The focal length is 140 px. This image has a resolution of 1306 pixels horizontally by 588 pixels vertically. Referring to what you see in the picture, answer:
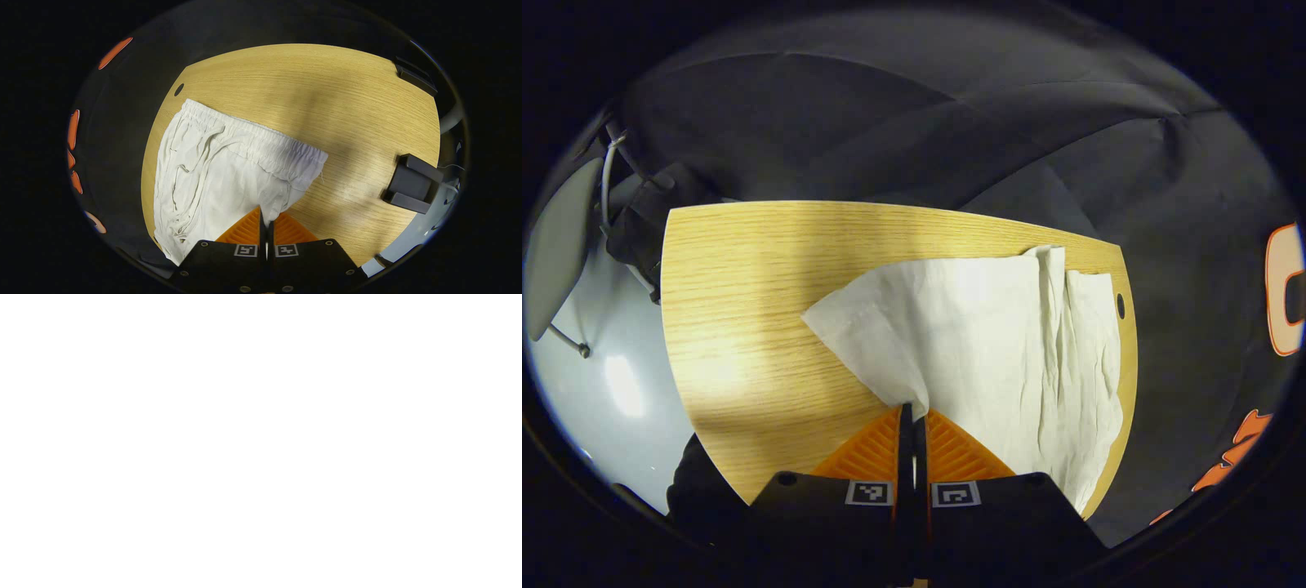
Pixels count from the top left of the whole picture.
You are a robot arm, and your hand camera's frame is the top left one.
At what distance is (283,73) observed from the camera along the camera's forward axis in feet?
0.597

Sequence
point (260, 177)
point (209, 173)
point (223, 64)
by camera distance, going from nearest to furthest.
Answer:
1. point (260, 177)
2. point (209, 173)
3. point (223, 64)

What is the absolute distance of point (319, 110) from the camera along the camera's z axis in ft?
0.472

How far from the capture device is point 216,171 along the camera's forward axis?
0.610ft

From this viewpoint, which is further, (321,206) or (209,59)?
(209,59)

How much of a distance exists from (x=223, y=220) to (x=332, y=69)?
29.0 centimetres

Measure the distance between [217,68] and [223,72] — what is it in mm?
54

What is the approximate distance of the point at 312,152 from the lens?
0.132 meters

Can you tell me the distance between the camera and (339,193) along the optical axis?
11.3 centimetres

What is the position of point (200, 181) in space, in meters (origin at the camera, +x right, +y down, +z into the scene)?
(-0.099, 0.063, 0.197)

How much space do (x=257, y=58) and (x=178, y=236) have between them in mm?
471

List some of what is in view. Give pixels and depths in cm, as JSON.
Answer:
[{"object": "drawstring", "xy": [208, 143], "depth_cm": 20.4}, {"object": "trousers", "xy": [213, 172], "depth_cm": 18.8}]

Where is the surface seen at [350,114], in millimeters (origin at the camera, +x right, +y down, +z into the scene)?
(100, -42, 125)

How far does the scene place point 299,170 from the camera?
0.440 feet

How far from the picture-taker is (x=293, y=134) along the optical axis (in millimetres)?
152

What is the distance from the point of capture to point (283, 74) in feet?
0.593

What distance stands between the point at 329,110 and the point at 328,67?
88 millimetres

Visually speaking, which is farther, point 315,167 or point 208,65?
point 208,65
